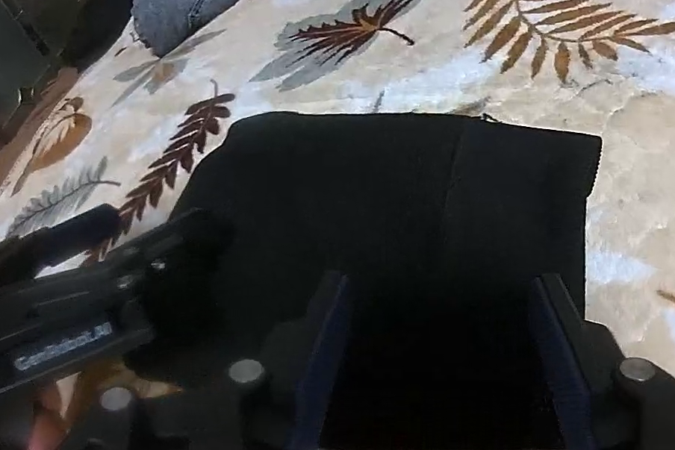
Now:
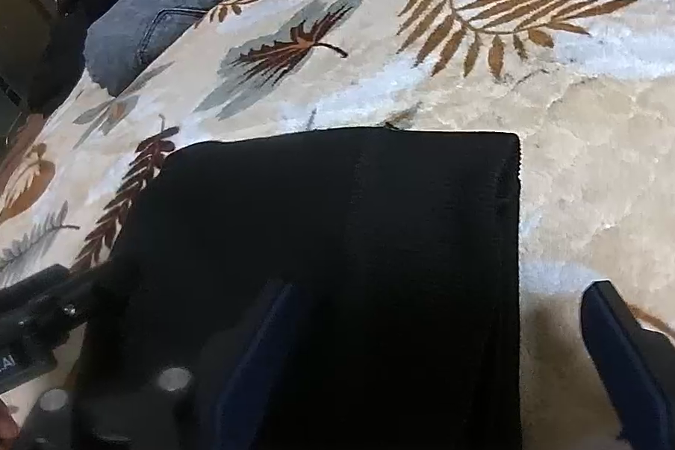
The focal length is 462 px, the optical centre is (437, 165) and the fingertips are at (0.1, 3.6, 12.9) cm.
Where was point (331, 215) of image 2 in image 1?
[429, 192]
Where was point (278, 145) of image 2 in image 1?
[370, 123]
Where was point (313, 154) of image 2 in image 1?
[410, 135]
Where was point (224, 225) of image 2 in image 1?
[311, 193]
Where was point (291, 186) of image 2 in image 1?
[387, 162]
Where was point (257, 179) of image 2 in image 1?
[349, 153]
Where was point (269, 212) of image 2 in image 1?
[363, 185]
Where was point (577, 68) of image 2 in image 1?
[638, 82]
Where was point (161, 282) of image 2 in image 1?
[237, 244]
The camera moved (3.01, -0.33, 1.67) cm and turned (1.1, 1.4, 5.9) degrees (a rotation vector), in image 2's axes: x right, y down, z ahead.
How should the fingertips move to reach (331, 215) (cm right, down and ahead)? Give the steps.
In image 1: (429, 192)
Lens distortion: small
Without the rotation = (429, 192) rotated by (-1.1, -1.4, -5.9) degrees = (421, 202)
Disparity in x = 421 − 331 = 90 px
Pixels from centre = 421 − 437 = -16 px
Depth = (focal length × move right − pixels from centre × move ahead) / disparity = (462 × 3.01 − (-16) × 1.67) / 90 = (1390.62 − (-26.72)) / 90 = 1417.34 / 90 = 15.7 cm
Right of the camera = (x − centre x) × depth / focal length = (331 − 437) × 15.7 / 462 = -3.6 cm
Down from the camera = (y − centre y) × depth / focal length = (215 − 165) × 15.7 / 462 = 1.7 cm
From the fingertips = (right, down, depth) − fingertips = (-3.6, 1.7, 15.7) − (0.1, 3.6, 12.9) = (-3.7, -1.9, 2.8) cm
If I closed now, would that point be between the fingertips? no
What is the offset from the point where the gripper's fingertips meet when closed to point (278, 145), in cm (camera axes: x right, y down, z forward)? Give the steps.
In image 1: (370, 123)
Lens distortion: too large to triangulate
Estimated depth ≈ 18.3 cm
Right of the camera ≈ -6.6 cm
Down from the camera ≈ -0.8 cm
From the fingertips = (right, down, depth) − fingertips = (-6.6, -0.8, 18.3) − (0.1, 3.6, 12.9) = (-6.7, -4.4, 5.4) cm
If I closed now, would that point be between the fingertips? no
